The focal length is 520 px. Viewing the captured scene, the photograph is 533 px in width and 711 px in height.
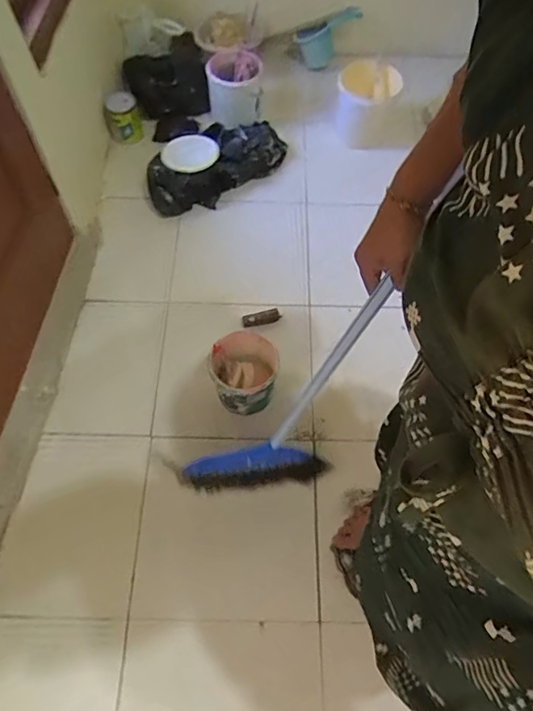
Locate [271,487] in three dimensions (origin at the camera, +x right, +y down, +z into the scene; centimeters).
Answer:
(1.2, 30.2, 117.9)

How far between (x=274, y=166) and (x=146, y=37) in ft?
2.008

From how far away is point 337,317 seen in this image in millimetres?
1347

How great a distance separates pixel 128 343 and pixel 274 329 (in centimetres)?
36.7

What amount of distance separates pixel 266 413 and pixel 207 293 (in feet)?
1.237

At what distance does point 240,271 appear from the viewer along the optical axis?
1.435 m

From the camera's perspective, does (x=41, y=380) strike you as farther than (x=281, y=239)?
No

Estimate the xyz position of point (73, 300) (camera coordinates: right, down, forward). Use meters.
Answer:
(-0.523, -0.150, 1.400)

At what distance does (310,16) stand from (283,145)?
21.22 inches

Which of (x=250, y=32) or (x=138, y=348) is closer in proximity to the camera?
(x=138, y=348)

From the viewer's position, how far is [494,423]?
28.0 centimetres

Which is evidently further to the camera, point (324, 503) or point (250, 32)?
point (250, 32)

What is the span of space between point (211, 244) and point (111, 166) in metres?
0.447

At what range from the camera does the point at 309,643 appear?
3.509 feet

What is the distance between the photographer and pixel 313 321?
1334mm

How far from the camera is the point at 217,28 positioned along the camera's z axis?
1605 millimetres

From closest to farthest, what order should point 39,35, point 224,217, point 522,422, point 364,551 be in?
point 522,422, point 364,551, point 39,35, point 224,217

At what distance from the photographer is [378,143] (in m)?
1.644

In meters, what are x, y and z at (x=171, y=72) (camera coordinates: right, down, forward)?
(-0.297, -0.885, 1.612)

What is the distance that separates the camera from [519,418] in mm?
262

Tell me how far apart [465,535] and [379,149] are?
1484mm

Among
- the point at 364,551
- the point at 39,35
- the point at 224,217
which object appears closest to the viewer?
the point at 364,551

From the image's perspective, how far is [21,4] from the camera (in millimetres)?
1213
